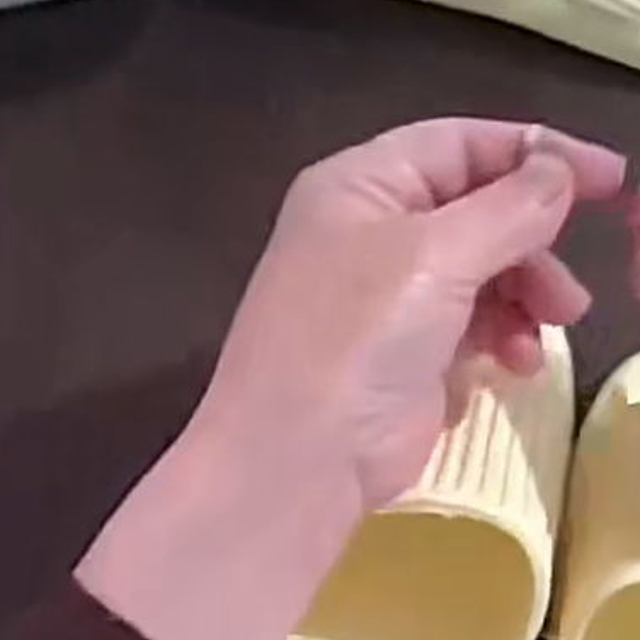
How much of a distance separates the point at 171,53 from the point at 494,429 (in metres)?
0.281

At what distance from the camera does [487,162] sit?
325 millimetres

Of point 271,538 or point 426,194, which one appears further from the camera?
point 426,194

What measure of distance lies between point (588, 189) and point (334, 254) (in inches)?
3.58

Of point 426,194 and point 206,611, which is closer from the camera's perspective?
point 206,611

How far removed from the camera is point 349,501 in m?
0.296

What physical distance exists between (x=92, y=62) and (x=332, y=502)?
1.034ft

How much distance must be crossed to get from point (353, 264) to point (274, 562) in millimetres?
74

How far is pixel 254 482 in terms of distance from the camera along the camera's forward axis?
28.3 centimetres

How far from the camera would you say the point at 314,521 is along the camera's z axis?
0.291 metres

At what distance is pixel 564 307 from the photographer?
1.089 feet

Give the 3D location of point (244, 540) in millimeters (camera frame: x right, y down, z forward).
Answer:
(-18, 52, 284)

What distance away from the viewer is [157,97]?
1.826 feet

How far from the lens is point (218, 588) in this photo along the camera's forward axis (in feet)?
0.930

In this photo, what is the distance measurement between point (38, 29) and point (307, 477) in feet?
1.036

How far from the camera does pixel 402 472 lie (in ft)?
0.985

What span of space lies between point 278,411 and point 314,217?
0.178 ft

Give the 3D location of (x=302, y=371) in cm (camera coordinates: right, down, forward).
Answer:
(-0.4, 1.2, 28.4)

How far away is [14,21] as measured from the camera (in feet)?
1.723

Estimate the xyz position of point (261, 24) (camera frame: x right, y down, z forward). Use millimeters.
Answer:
(-26, -135, 556)
